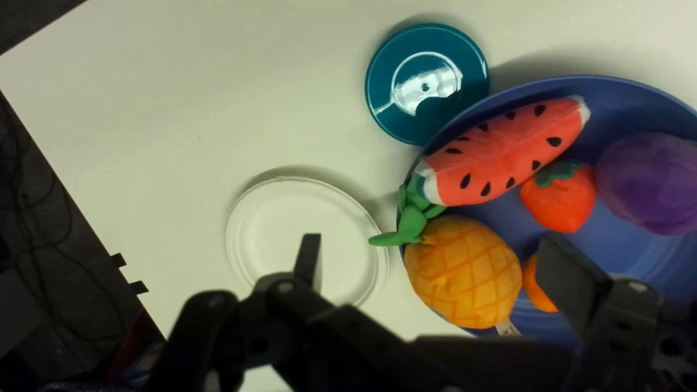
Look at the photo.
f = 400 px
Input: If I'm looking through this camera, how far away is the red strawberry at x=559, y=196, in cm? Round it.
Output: 29 cm from the camera.
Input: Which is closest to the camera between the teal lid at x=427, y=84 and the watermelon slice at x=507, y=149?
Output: It looks like the watermelon slice is nearer.
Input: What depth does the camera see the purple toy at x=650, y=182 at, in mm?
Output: Roughly 258 mm.
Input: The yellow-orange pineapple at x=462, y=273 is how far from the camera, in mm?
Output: Roughly 301 mm from the viewpoint.
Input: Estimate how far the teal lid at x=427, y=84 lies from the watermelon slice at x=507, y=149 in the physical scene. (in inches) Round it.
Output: Somewhere around 4 in.
